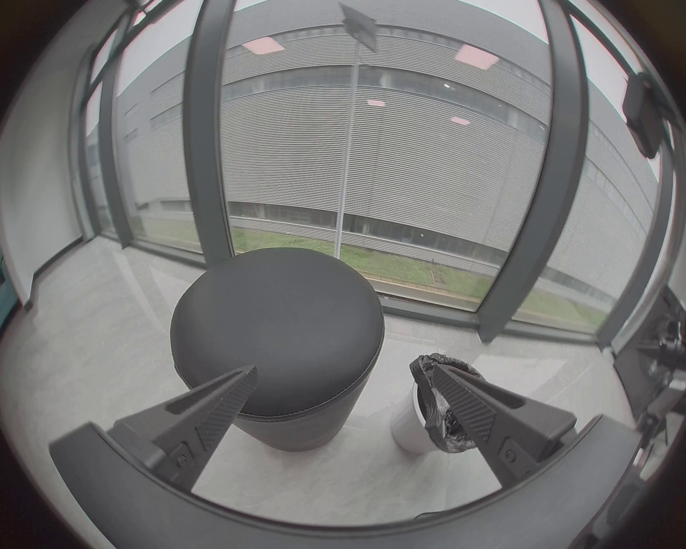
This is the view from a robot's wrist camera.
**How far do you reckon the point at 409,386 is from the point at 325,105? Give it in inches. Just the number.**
42.1

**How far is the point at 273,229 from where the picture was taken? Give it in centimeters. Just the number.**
86.5

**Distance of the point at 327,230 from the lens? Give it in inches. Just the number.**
32.1

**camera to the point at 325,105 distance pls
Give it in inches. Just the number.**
21.0

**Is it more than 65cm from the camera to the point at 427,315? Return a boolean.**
True

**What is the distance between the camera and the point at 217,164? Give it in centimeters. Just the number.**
70.1

